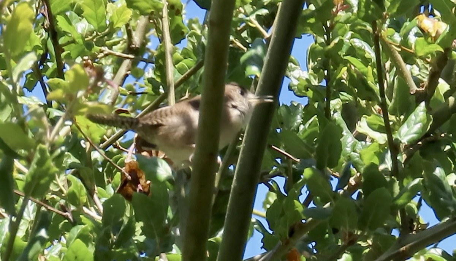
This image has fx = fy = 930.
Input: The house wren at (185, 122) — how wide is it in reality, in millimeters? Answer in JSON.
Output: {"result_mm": 39}
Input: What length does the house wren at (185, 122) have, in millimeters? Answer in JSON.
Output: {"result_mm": 118}
